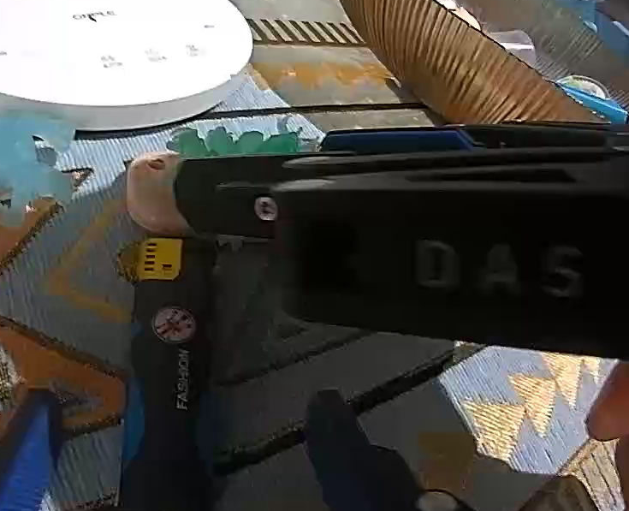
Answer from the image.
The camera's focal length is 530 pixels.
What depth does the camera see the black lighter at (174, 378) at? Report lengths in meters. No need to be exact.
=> 0.12 meters from the camera.
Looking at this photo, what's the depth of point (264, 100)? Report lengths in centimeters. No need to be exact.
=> 23 centimeters.
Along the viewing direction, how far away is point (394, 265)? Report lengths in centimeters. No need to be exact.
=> I'd say 7 centimeters.
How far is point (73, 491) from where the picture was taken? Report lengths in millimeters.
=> Its depth is about 104 millimeters.
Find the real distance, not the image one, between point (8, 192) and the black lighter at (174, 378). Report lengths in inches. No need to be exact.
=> About 3 inches, straight-line.
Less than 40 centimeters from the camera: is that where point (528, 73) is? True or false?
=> True.
